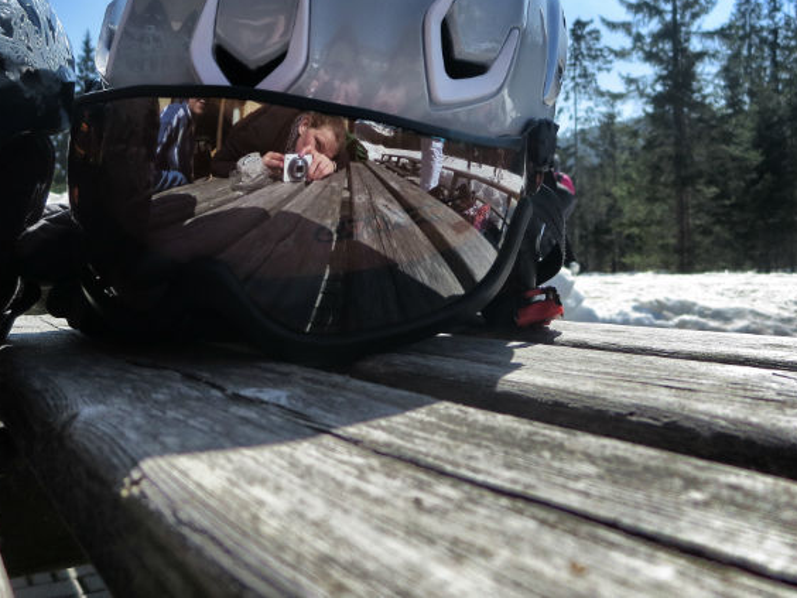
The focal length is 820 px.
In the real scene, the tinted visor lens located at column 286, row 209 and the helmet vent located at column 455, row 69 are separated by 0.111 m, point to point.
